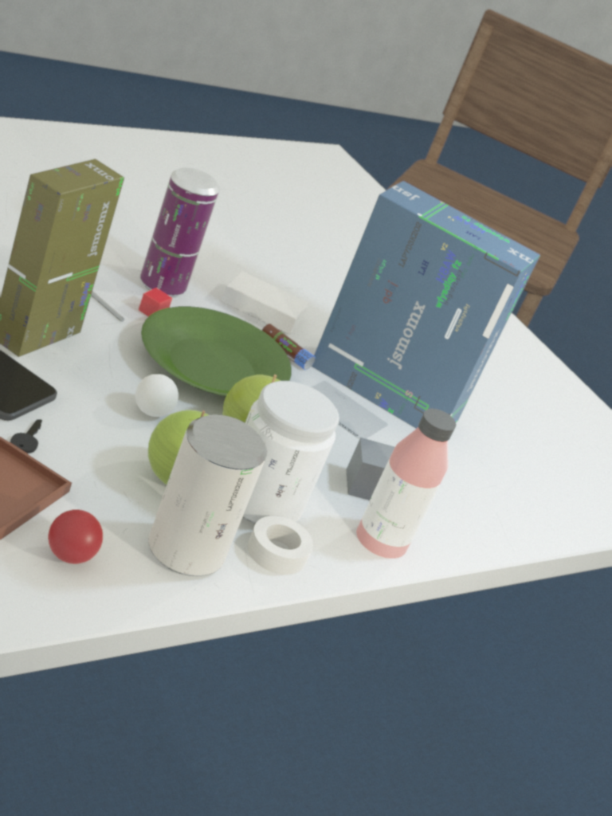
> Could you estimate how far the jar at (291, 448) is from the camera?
about 1.09 meters
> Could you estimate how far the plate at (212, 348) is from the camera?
about 1.35 meters
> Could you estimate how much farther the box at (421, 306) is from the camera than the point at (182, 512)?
about 0.28 meters
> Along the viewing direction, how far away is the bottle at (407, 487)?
about 1.12 meters
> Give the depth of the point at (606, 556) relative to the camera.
about 1.31 meters
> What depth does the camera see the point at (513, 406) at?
about 1.47 meters
